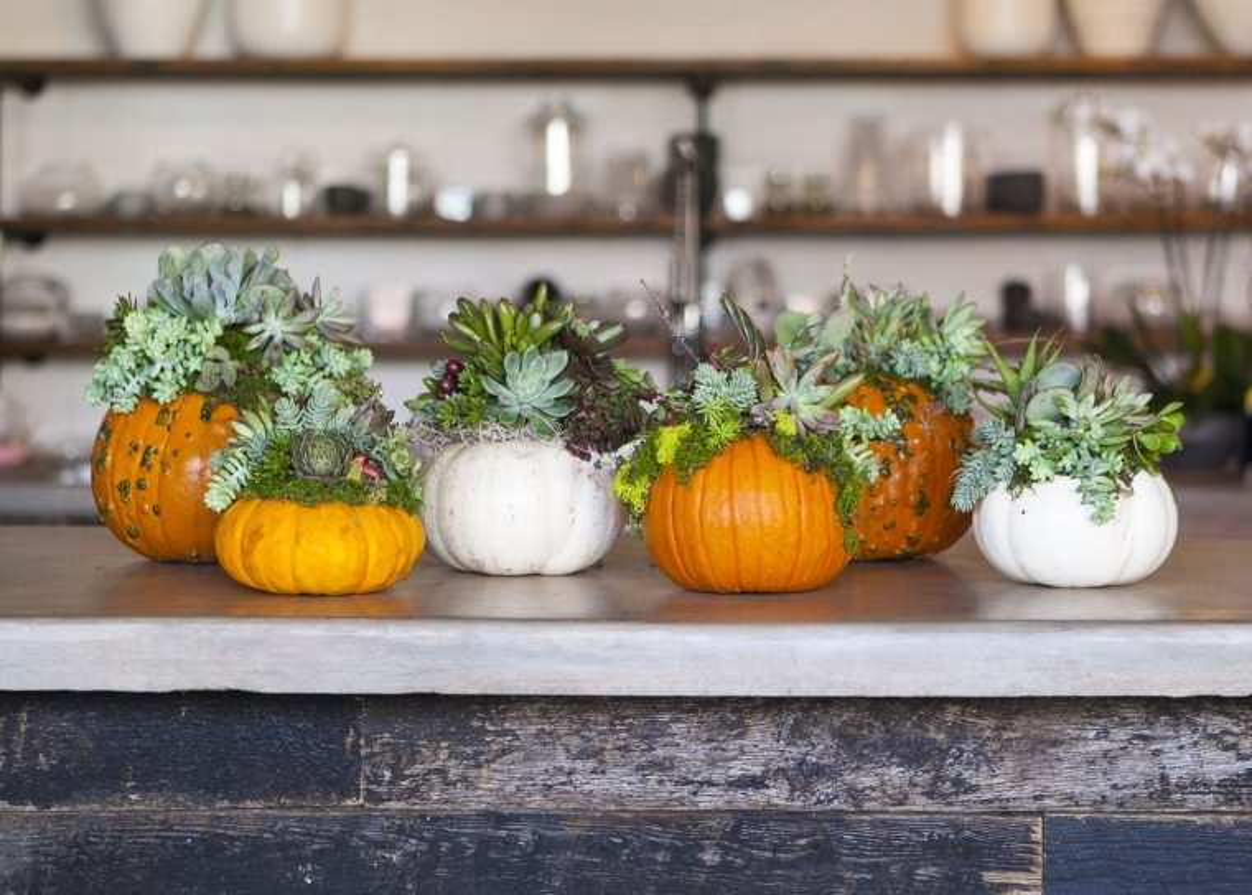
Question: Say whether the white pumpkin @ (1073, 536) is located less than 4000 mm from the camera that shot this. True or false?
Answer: true

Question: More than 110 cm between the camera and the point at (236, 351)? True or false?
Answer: true

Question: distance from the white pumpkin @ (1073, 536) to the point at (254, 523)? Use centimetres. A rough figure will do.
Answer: 60 cm

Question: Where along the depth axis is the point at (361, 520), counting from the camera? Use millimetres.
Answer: 1906 mm

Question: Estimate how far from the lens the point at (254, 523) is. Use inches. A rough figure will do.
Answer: 75 in

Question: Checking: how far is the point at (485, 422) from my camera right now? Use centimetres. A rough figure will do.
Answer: 202 cm

